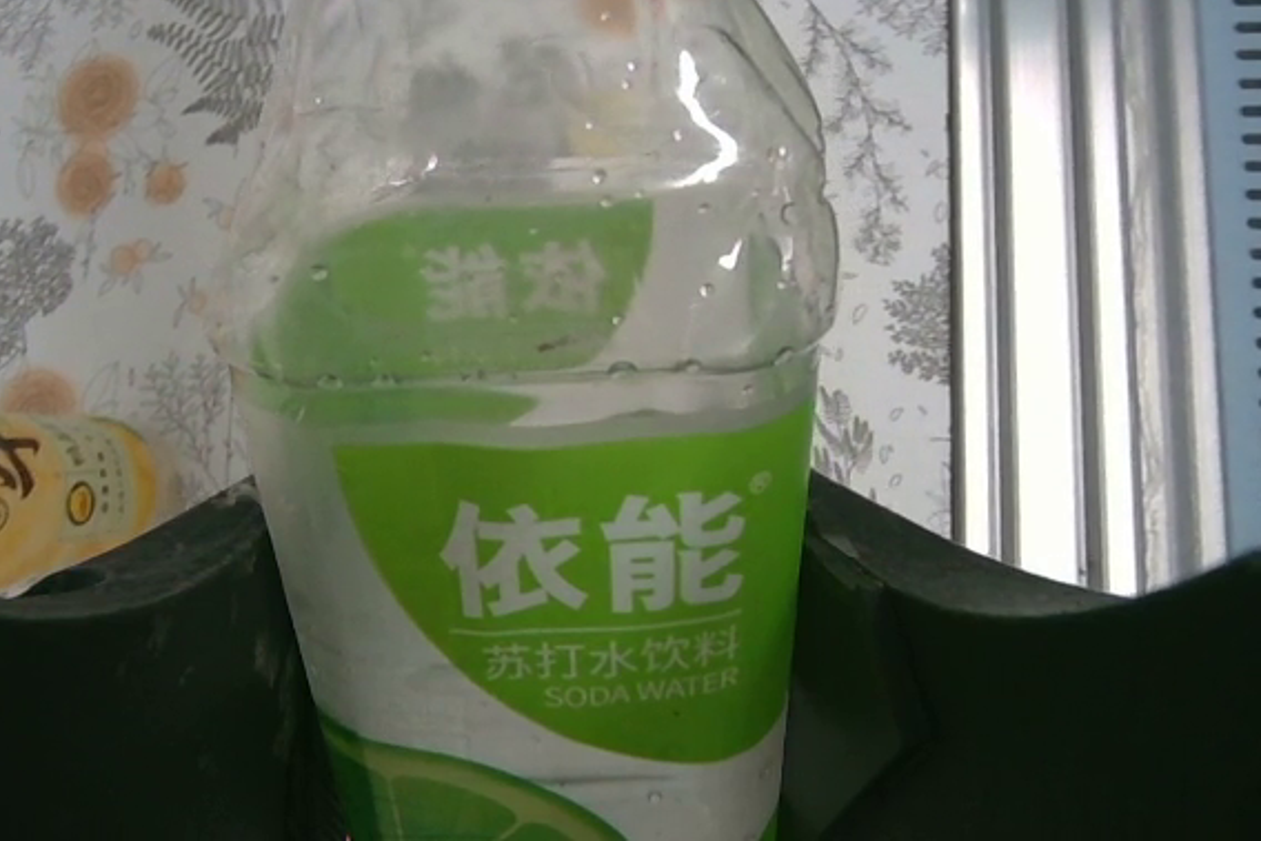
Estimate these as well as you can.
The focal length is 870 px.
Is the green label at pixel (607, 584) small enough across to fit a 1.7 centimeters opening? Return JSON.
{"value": false}
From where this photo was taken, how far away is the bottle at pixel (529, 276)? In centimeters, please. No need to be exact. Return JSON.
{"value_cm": 7}
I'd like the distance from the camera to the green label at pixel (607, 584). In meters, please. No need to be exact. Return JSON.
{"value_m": 0.07}
